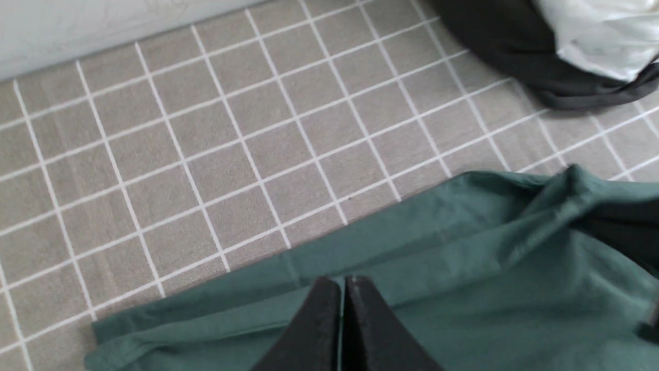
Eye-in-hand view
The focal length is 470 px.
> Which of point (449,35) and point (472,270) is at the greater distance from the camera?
Point (449,35).
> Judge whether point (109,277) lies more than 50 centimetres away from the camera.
No.
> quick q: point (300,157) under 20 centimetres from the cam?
No.
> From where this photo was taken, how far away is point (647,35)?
About 34.4 centimetres.
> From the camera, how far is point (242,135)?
About 37.6 centimetres.
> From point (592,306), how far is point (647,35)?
About 20.1 centimetres.
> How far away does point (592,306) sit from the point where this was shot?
About 32.8 centimetres.
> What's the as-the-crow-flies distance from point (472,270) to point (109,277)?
About 25.9 centimetres.
